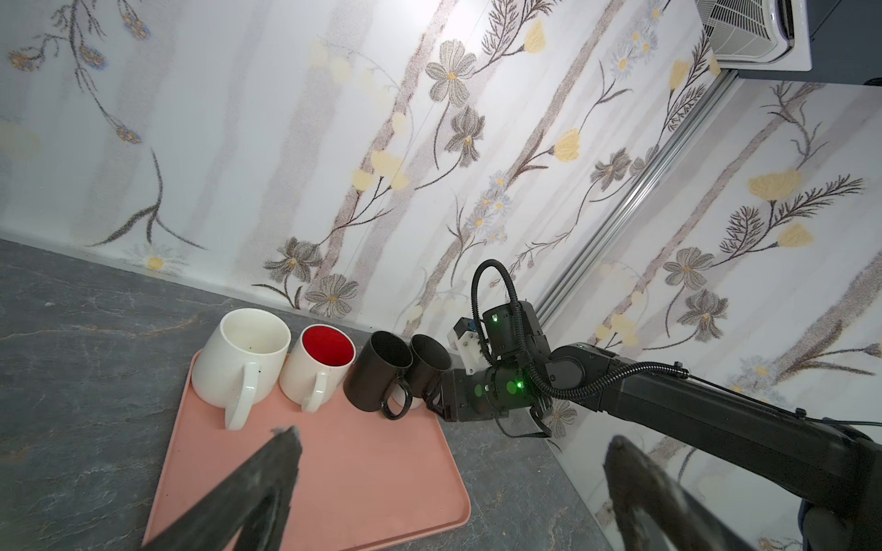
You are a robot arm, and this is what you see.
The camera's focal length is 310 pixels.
(1) How far am I from the white mug near (240,360), measured at the fingertips?
Solution: 0.355 m
(2) What's the distance from the claw tips to the pink tray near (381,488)?
Solution: 0.404 m
